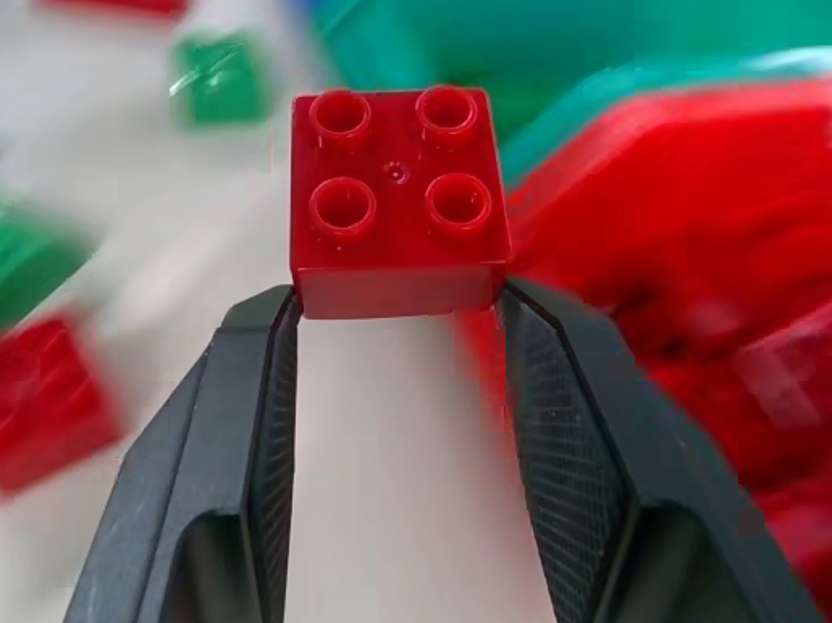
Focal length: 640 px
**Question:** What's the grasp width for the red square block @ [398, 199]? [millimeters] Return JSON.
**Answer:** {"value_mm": 32}

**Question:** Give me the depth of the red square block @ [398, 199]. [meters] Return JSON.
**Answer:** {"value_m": 0.096}

